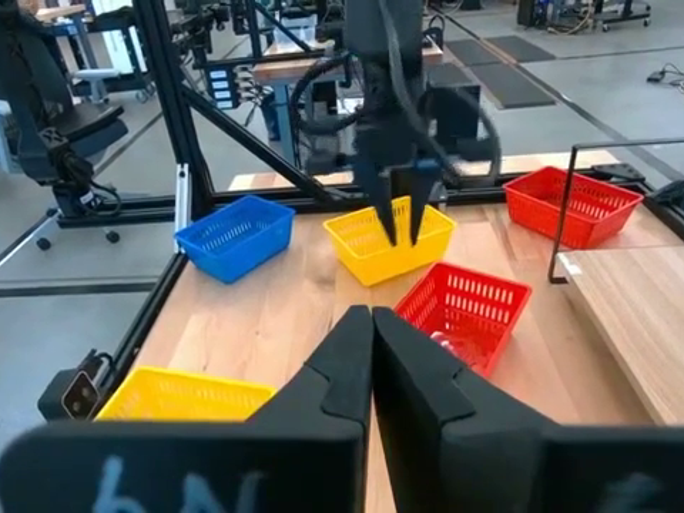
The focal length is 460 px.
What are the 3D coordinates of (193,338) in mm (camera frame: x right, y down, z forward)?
(-187, 102, 571)

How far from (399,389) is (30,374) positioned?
2.427 metres

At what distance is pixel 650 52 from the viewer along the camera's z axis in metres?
4.930

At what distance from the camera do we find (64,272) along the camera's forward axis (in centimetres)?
267.8

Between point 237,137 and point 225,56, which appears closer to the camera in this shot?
point 237,137

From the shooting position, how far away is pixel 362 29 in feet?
1.143

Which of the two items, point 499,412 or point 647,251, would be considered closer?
point 499,412

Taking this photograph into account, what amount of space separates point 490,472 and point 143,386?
0.461 meters

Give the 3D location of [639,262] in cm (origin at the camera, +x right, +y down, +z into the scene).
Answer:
(34.2, 0.7, 54.3)

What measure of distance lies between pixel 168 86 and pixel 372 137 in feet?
1.550

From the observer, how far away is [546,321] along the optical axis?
54.4 centimetres

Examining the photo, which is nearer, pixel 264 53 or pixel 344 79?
pixel 344 79

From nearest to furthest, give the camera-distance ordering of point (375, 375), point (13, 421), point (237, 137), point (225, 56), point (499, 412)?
point (499, 412)
point (375, 375)
point (237, 137)
point (13, 421)
point (225, 56)

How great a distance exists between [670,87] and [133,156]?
14.844 feet

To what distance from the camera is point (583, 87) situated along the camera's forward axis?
4199 mm

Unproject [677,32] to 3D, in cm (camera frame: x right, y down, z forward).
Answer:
(379.6, -254.2, 532.3)

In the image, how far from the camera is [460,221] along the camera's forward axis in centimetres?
74.6

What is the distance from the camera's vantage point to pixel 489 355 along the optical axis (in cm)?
50.4

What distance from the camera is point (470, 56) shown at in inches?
210.95

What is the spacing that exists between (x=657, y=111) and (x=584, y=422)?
13.100 feet

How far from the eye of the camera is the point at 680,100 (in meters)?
3.696

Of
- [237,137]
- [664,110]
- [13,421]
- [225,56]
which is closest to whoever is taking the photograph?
[237,137]

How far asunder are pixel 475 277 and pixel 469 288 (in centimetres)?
1.6
